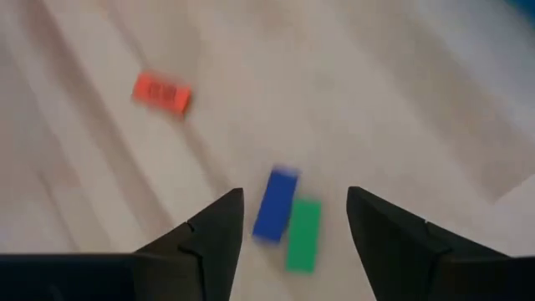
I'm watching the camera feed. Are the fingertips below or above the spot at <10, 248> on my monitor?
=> The fingertips appear above the spot at <10, 248> in the photo.
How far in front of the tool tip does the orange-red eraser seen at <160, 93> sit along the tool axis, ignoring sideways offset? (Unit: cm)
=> Close to 11.2 cm.
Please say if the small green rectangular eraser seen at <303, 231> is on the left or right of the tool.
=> Confirmed: right.
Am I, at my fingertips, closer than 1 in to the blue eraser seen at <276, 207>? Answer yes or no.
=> no
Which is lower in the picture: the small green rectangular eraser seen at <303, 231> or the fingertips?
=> The small green rectangular eraser seen at <303, 231> is lower in the picture.
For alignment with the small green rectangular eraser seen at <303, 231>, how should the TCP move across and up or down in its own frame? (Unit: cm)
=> Aligning the claw with the small green rectangular eraser seen at <303, 231> in the end effector's frame takes 1.3 cm right and 5.7 cm down.
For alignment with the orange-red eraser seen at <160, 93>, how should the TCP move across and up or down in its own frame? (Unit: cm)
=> Aligning the claw with the orange-red eraser seen at <160, 93> in the gripper's own frame takes 9.3 cm left and 2.6 cm up.
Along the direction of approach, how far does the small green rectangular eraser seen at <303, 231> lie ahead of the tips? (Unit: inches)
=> Roughly 2.1 in ahead of the tips.
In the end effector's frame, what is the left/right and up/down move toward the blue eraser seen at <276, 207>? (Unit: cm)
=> The in-plane displacement from the gripper axis to the blue eraser seen at <276, 207> amounts to 0.5 cm left and 4.5 cm down.
